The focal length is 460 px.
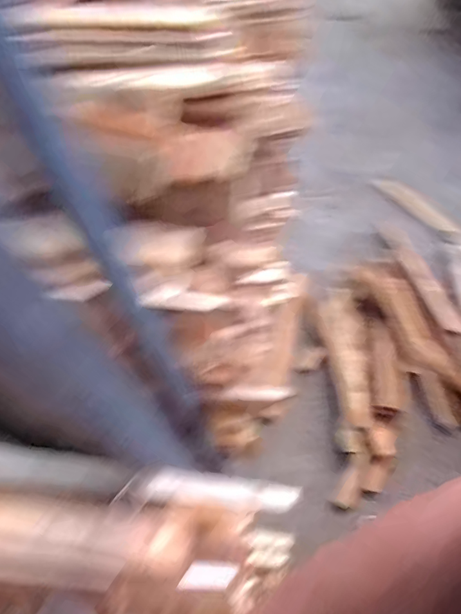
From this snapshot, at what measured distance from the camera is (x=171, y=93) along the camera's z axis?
55.7 centimetres

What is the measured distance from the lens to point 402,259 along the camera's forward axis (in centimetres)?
156.4

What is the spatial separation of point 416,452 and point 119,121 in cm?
118.9

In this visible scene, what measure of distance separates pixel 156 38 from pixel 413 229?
1.288 meters

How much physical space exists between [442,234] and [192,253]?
1.361m

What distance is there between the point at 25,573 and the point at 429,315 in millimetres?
1350

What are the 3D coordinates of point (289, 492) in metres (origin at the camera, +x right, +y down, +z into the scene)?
(0.053, 0.167, 0.414)

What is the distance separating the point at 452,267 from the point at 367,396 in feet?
1.834

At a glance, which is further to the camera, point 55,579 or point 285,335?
point 285,335

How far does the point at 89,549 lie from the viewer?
40.3 cm

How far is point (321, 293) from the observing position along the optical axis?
148.0 centimetres

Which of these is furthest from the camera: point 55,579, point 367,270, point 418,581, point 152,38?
point 367,270

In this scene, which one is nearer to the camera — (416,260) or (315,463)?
(315,463)

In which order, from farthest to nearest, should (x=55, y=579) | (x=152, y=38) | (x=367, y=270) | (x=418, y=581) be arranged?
(x=367, y=270), (x=152, y=38), (x=55, y=579), (x=418, y=581)

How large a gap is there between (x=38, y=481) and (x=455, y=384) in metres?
1.268

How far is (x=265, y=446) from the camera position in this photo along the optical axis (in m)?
1.324

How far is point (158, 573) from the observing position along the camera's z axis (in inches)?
15.72

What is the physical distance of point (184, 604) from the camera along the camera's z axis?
40.0 cm

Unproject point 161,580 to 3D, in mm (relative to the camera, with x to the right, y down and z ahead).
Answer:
(-60, 238, 400)

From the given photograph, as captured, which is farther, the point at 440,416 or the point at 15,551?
the point at 440,416

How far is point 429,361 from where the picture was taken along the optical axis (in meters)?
1.404

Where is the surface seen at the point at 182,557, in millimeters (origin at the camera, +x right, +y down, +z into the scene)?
(-43, 225, 411)

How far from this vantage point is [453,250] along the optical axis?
1593 millimetres
